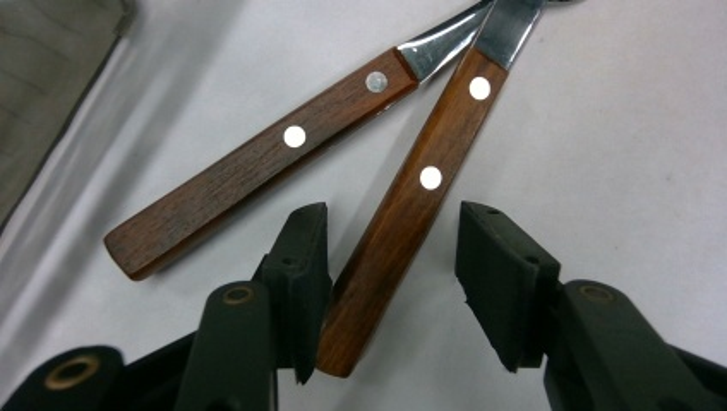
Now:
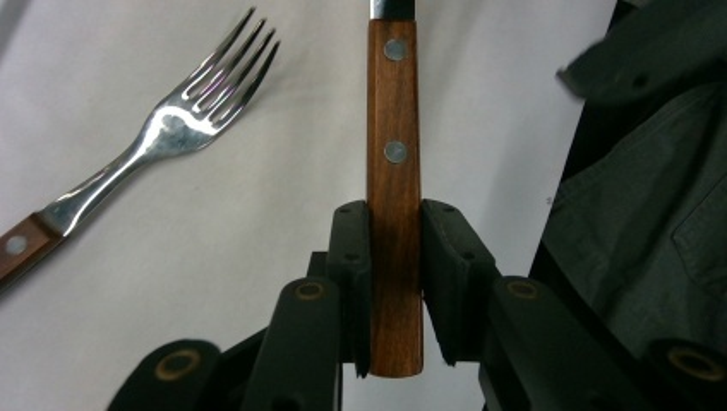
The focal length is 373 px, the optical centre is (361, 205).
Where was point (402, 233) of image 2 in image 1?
moved
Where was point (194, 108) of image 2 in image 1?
out of view
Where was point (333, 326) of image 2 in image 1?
on the gripper
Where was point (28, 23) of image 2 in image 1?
out of view
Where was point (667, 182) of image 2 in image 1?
out of view
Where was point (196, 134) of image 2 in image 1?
out of view
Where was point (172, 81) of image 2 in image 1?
out of view
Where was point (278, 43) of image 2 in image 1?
out of view
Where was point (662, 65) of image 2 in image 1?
moved
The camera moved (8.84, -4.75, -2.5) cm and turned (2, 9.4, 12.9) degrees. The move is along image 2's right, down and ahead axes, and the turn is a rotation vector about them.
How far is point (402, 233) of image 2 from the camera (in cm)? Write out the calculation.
In image 1: it moved, so can't triangulate
Estimated depth: about 8.9 cm
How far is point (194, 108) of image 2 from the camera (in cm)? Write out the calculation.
In image 1: out of view, so can't triangulate
Estimated depth: about 14.3 cm
